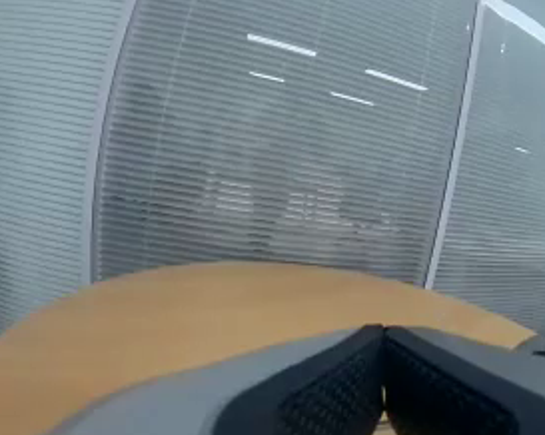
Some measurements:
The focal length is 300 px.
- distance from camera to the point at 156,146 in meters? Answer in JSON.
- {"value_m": 0.856}
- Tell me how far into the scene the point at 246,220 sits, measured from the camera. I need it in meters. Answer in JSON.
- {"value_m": 0.905}
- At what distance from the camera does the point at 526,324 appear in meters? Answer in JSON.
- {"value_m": 1.074}
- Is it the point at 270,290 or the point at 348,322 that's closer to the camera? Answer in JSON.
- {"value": "point at 348,322"}
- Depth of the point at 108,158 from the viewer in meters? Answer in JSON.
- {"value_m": 0.860}
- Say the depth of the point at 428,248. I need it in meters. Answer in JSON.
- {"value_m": 0.947}
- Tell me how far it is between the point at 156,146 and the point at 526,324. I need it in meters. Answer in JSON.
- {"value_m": 1.674}
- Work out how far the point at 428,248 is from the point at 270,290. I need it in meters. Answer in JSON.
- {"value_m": 0.586}
